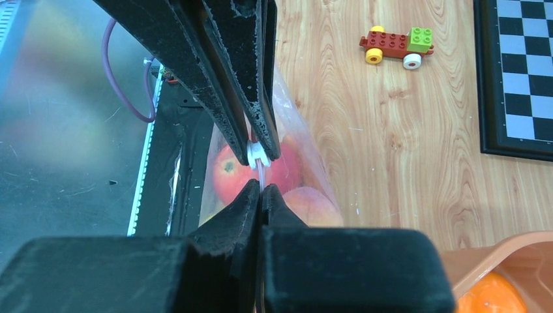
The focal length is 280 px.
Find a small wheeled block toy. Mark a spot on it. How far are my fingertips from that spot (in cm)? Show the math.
Where the fingertips would meet: pixel (262, 188), depth ≈ 14.9 cm
Small wheeled block toy: pixel (407, 47), depth ≈ 45.3 cm
Ahead = object depth − fingertip depth = 45.3 − 14.9 = 30.4 cm
Right of the fingertips ≈ 22.5 cm
Down from the fingertips ≈ -19.4 cm
Total distance = √(ahead² + right² + down²) = √(30.4² + 22.5² + (-19.4)²) = 42.5 cm
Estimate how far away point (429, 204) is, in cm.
41.1
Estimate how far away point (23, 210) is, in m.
0.452
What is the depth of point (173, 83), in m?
0.501
